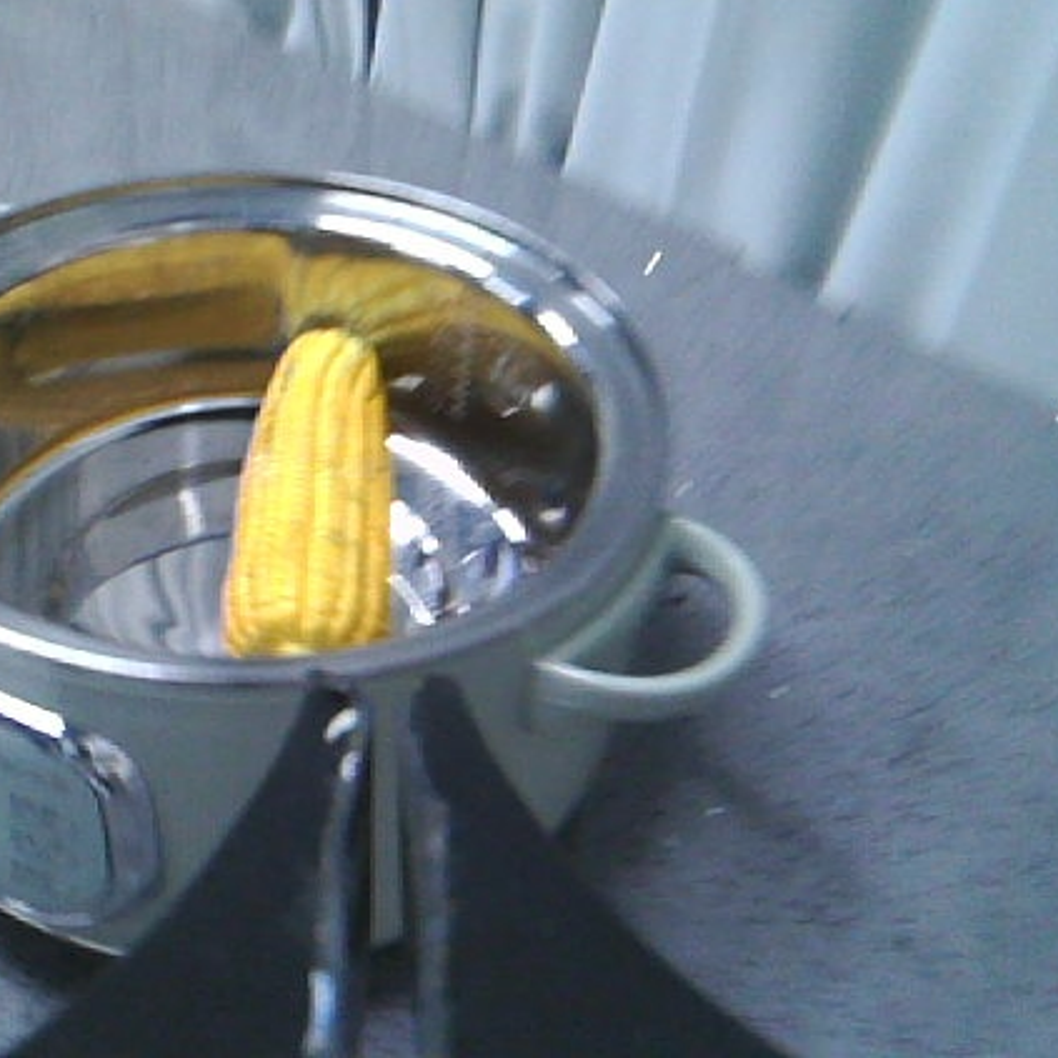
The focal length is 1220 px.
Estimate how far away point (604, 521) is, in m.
0.312
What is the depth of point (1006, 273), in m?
0.589
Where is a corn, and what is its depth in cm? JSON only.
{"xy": [311, 539], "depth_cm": 34.9}
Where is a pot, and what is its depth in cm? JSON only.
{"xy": [38, 396], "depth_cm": 42.4}
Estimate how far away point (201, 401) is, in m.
0.467
